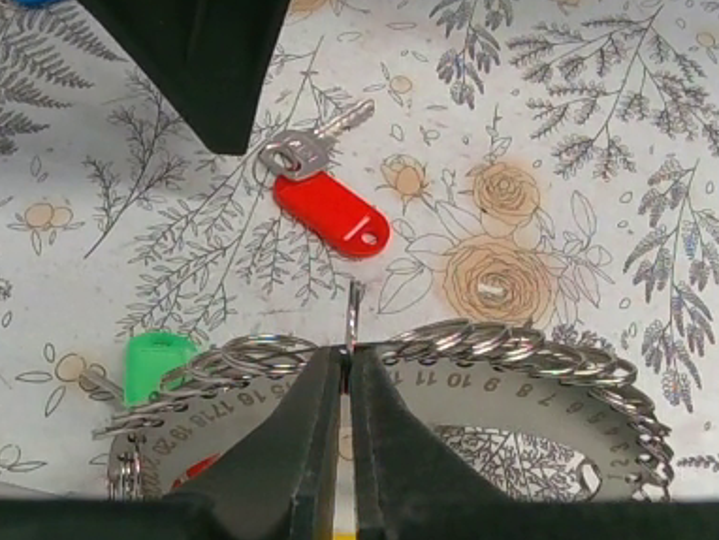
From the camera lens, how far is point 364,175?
27.8 cm

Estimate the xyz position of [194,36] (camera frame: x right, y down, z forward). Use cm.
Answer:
(-4.8, -6.8, 21.2)

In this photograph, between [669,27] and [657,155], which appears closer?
[657,155]

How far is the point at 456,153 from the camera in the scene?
0.942ft

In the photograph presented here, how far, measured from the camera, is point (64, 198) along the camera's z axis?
0.261m

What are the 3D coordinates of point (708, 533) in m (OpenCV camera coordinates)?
(0.016, 0.012, 0.033)

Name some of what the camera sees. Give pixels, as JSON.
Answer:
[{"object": "keyring", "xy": [509, 362]}]

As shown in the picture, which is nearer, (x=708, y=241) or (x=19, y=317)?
(x=19, y=317)

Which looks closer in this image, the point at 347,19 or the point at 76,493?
the point at 76,493

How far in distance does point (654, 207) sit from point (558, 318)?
6.7 centimetres

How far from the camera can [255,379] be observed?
0.153m

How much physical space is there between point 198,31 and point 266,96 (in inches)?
3.24

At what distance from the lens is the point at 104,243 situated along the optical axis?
25.4 centimetres

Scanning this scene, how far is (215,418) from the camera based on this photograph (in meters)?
0.161

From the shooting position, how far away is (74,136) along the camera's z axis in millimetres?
275

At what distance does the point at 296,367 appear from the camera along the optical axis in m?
0.153

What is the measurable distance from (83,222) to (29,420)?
7.2cm

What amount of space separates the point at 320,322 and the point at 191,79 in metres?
0.088
